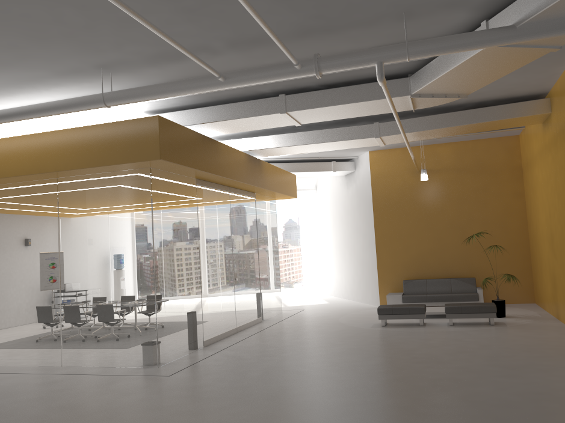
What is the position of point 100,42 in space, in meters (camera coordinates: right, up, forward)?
(-2.28, 2.11, 6.64)

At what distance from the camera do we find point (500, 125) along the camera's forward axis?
1096 centimetres

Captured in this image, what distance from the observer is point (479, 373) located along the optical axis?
714 centimetres

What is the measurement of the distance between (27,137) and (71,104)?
1874 mm

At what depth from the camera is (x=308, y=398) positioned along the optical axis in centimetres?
642

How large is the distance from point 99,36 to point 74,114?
374 centimetres

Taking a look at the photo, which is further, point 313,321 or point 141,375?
point 313,321

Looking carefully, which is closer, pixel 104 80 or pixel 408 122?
pixel 104 80

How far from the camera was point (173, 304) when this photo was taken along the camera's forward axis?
9274mm

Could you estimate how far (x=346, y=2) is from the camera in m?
5.94

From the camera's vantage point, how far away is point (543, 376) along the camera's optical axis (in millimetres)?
6818

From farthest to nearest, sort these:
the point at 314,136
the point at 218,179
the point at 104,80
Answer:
the point at 314,136 → the point at 218,179 → the point at 104,80

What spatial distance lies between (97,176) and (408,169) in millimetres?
9109

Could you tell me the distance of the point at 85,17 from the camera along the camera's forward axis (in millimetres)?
5923

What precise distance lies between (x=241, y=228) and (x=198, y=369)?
4859mm

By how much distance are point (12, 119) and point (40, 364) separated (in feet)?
14.0

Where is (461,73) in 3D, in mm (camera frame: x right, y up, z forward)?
(2497, 1939, 7467)

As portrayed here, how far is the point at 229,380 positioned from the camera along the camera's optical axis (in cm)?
754

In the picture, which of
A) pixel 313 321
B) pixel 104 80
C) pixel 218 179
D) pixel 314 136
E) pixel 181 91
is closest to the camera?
pixel 181 91

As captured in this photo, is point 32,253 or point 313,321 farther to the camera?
point 313,321

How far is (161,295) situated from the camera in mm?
8907

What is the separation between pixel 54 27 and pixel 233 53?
2.28m

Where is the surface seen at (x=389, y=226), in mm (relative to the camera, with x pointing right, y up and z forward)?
(3059, -420, 15285)
